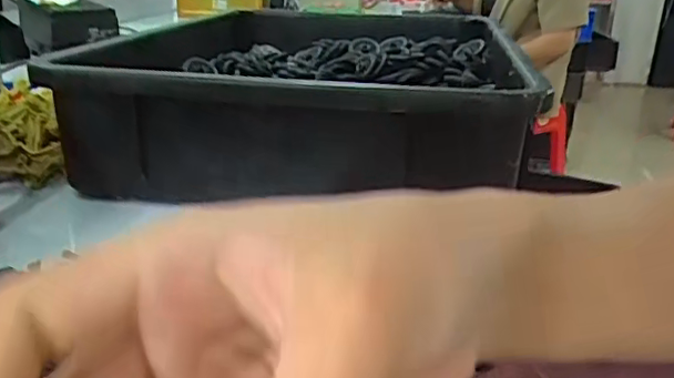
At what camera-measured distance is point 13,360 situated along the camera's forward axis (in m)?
0.115

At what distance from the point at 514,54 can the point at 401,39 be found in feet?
0.922

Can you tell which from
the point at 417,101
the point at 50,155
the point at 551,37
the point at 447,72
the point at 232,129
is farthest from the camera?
the point at 551,37

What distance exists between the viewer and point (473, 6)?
188.0 cm

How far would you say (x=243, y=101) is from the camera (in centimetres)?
41.2

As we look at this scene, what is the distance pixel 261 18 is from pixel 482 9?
1122 mm

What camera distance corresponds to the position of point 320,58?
0.734 meters

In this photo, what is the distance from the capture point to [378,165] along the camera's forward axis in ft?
1.409

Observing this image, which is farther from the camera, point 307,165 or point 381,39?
point 381,39

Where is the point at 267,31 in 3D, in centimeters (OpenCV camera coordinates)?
(-9.4, -21.4, 86.6)

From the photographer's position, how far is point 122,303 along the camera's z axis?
12.9cm

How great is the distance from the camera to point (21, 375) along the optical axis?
11.5 cm

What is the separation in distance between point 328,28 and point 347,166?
0.444 m

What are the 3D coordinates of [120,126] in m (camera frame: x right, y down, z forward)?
(-0.152, -0.043, 0.441)

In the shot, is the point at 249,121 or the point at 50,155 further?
the point at 50,155

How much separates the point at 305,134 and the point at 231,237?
28.2 centimetres

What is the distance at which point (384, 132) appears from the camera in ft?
1.323

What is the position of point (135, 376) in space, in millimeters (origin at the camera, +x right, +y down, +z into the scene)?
(-44, 41, 138)

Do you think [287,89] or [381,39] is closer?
[287,89]

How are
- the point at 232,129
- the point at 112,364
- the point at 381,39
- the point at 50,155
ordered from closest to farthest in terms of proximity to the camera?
the point at 112,364 → the point at 232,129 → the point at 50,155 → the point at 381,39

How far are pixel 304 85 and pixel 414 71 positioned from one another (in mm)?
269

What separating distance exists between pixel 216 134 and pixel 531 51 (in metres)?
1.433

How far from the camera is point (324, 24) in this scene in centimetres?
83.4
